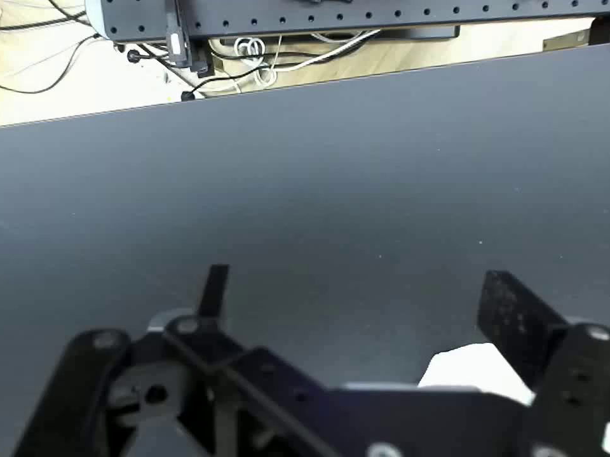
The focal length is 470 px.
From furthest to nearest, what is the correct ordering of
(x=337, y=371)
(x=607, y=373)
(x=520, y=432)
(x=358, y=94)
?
(x=337, y=371), (x=358, y=94), (x=607, y=373), (x=520, y=432)

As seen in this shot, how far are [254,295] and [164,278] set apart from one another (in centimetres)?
11.7

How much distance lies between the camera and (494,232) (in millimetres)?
582

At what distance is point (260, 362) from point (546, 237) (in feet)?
1.890

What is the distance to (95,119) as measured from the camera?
0.525 meters

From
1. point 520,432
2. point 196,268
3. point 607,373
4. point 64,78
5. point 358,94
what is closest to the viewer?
point 520,432

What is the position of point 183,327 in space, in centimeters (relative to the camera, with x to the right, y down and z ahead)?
(-3.0, 2.4, 11.1)

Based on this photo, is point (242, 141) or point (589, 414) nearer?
point (589, 414)

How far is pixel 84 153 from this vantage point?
534mm

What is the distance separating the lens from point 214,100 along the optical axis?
20.71 inches

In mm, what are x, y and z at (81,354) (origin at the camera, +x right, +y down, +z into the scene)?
(-49, 28, 99)

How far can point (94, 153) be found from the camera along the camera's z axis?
0.535 metres

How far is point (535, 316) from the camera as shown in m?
0.133

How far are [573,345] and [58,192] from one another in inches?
22.36

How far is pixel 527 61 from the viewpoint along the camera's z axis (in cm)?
52.8

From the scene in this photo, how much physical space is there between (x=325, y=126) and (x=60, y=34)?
112.7cm

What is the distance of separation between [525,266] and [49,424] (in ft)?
1.988

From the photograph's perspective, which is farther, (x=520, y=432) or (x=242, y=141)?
(x=242, y=141)

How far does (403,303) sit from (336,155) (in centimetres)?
20.9

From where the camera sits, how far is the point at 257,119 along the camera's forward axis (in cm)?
53.2

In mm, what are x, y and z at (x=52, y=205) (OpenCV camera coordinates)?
(-309, -28, 550)

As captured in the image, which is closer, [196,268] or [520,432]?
[520,432]

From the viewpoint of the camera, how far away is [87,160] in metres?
0.537
